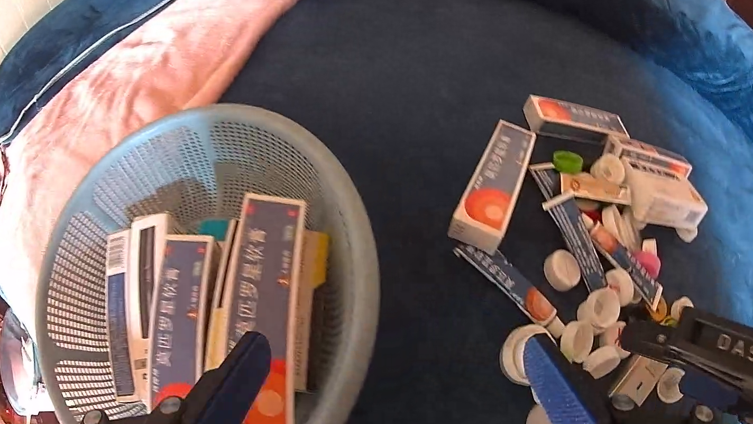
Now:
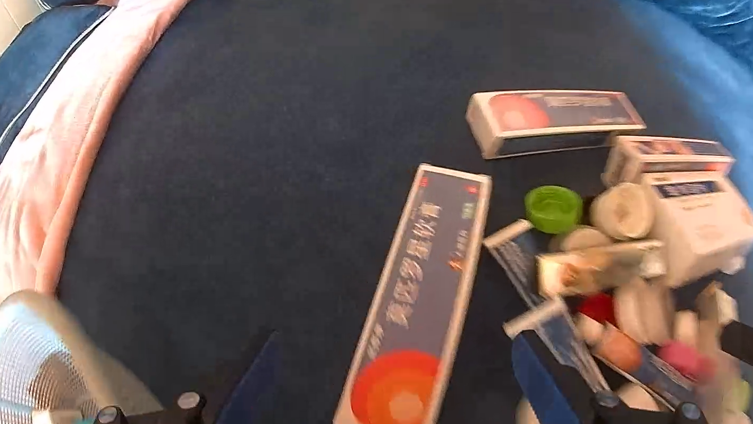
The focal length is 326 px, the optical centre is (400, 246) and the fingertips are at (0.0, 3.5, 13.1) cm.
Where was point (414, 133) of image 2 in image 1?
[494, 109]
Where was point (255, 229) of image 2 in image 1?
[393, 136]
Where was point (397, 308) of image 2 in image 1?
[489, 172]
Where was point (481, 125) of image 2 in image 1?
[532, 112]
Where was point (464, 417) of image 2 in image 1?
[514, 252]
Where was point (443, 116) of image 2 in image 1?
[510, 105]
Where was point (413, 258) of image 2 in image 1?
[497, 155]
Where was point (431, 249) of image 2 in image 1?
[506, 154]
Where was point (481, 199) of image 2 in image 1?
[531, 142]
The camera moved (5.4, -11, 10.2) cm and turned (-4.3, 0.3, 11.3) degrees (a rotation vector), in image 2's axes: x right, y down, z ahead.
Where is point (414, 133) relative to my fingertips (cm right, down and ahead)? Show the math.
In image 1: (494, 109)
Lens distortion: too large to triangulate
Estimated depth ~ 19.6 cm
Right of the camera ~ 0.9 cm
Down from the camera ~ -7.1 cm
From the fingertips = (right, down, depth) - fingertips = (0.9, -7.1, 19.6) - (0.0, 3.5, 13.1) = (0.9, -10.6, 6.5) cm
Would the fingertips close on that exact spot? no
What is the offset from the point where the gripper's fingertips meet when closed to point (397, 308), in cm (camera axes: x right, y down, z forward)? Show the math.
In image 1: (489, 172)
Lens distortion: small
Without the rotation = (489, 172) rotated by (4.3, -0.3, -11.3) degrees = (470, 130)
Parallax in y = 130 - 308 = -178 px
Pixels from centre = 130 - 246 = -116 px
Depth = (focal length * move down - pixels from centre * move ahead) / parallax = (326 * (-11) - (-116) * 10.2) / (-178) = (-3586 - (-1183.2)) / (-178) = -2402.8 / (-178) = 13.5 cm
Right of the camera = (x - centre x) * depth / focal length = (397 - 400) * 13.5 / 326 = -0.1 cm
Down from the camera = (y - centre y) * depth / focal length = (308 - 246) * 13.5 / 326 = 2.6 cm
From the fingertips = (right, down, depth) - fingertips = (-0.1, 2.6, 13.5) - (0.0, 3.5, 13.1) = (-0.1, -0.9, 0.4) cm
Would the fingertips close on that exact spot? maybe
